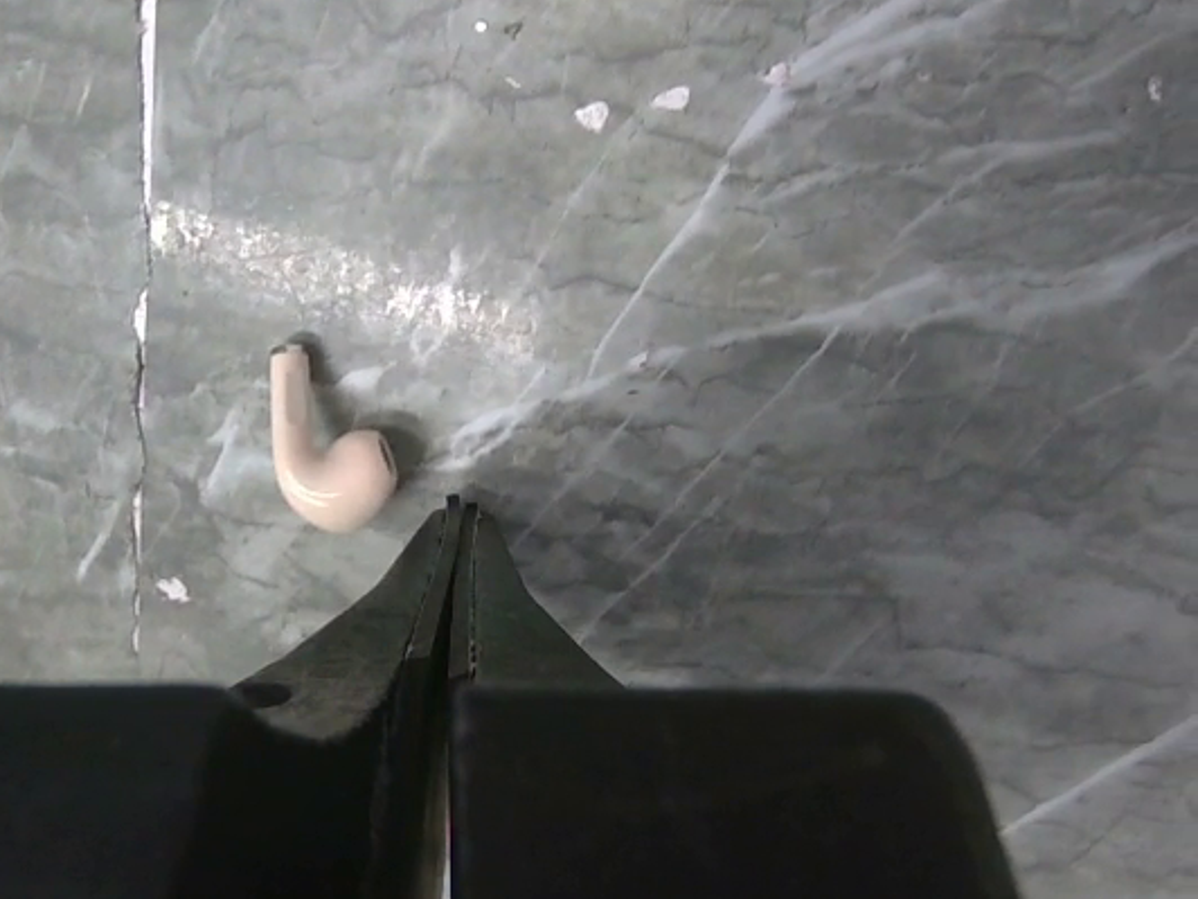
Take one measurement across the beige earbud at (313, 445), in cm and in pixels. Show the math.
True size: about 2.5 cm
Endpoints: (273, 400), (375, 514)
Size in the image = sqrt((375 - 273)^2 + (514 - 400)^2) = 153 px
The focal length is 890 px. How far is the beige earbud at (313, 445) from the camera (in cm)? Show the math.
Depth = focal length * true size / size in the image = 890 * 2.5 / 153 = 14.5 cm
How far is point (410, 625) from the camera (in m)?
0.10
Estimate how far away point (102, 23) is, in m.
0.14
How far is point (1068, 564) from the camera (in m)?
0.13
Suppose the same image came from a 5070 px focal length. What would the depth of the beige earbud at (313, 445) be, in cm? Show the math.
Depth = focal length * true size / size in the image = 5070 * 2.5 / 153 = 82.8 cm
